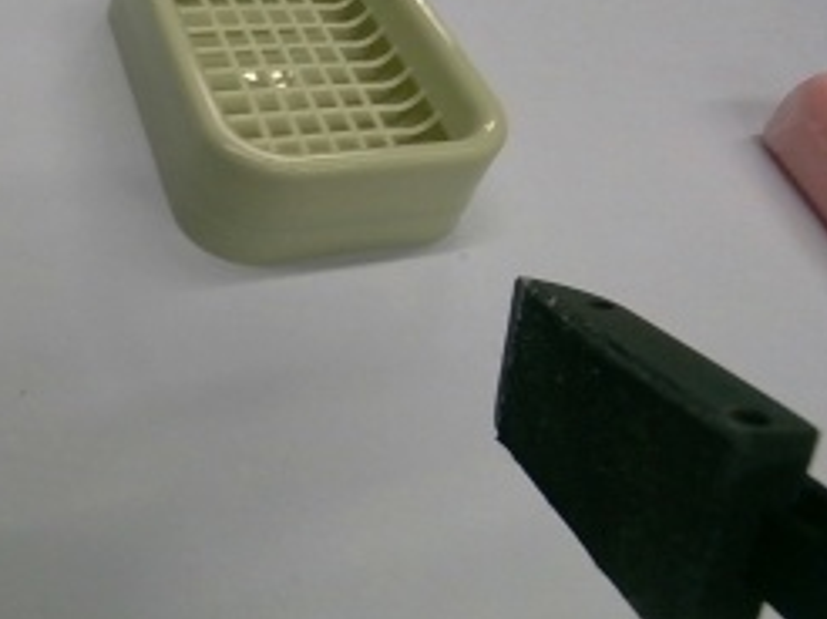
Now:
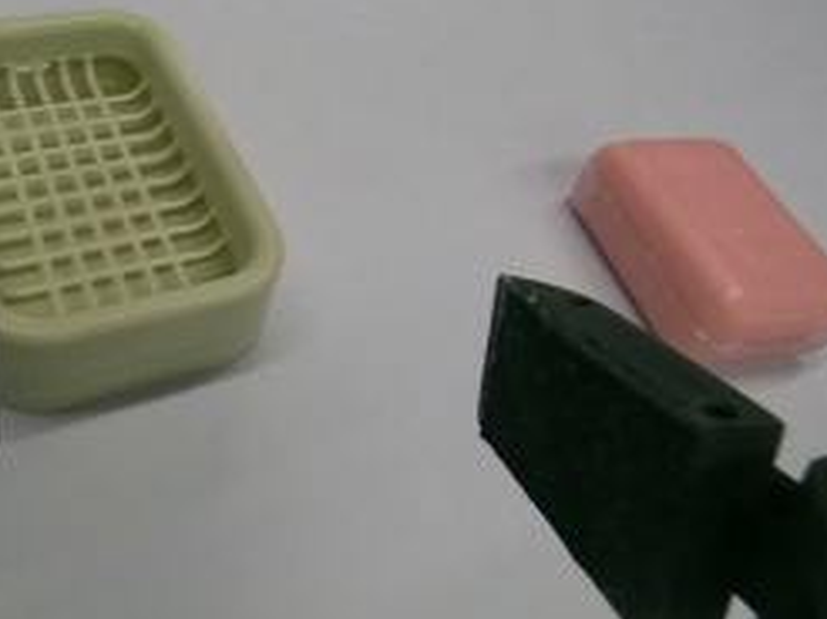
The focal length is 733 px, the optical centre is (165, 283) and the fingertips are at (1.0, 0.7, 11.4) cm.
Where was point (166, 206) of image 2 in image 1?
[372, 87]
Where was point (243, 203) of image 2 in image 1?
[458, 78]
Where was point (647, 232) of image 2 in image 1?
out of view
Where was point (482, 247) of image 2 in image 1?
[668, 174]
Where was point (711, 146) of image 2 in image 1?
out of view
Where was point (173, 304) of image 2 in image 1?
[391, 157]
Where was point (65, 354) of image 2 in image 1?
[282, 193]
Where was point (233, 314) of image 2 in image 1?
[449, 180]
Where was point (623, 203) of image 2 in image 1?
out of view
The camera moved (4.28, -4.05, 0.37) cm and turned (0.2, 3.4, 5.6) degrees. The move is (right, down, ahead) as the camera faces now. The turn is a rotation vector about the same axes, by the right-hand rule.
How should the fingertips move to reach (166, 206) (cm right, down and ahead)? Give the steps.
Match in image 1: (372, 87)
Lens distortion: small
Corrected for the turn = (372, 87) rotated by (-0.2, -3.4, -5.6) degrees = (306, 76)
Disparity in x = 306 - 166 = 140 px
Pixels from centre = 306 - 165 = 141 px
Depth = (focal length · move right - pixels from centre · move ahead) / disparity = (733 · 4.28 - 141 · 0.37) / 140 = (3137.24 - 52.17) / 140 = 3085.07 / 140 = 22.0 cm
Right of the camera = (x - centre x) · depth / focal length = (166 - 165) · 22.0 / 733 = 0.0 cm
Down from the camera = (y - centre y) · depth / focal length = (206 - 283) · 22.0 / 733 = -2.3 cm
From the fingertips = (right, down, depth) - fingertips = (0.0, -2.3, 22.0) - (1.0, 0.7, 11.4) = (-1.0, -3.0, 10.6) cm
Would closing now pinch that exact spot? no
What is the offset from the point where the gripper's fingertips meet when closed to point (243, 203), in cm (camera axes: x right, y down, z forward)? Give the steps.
Match in image 1: (458, 78)
Lens distortion: small
Corrected for the turn = (458, 78) rotated by (-0.2, -3.4, -5.6) degrees = (388, 60)
Disparity in x = 388 - 243 = 145 px
Pixels from centre = 388 - 165 = 223 px
Depth = (focal length · move right - pixels from centre · move ahead) / disparity = (733 · 4.28 - 223 · 0.37) / 145 = (3137.24 - 82.51) / 145 = 3054.73 / 145 = 21.1 cm
Right of the camera = (x - centre x) · depth / focal length = (243 - 165) · 21.1 / 733 = 2.2 cm
Down from the camera = (y - centre y) · depth / focal length = (203 - 283) · 21.1 / 733 = -2.3 cm
From the fingertips = (right, down, depth) - fingertips = (2.2, -2.3, 21.1) - (1.0, 0.7, 11.4) = (1.2, -3.0, 9.7) cm
Would closing now pinch that exact spot? no
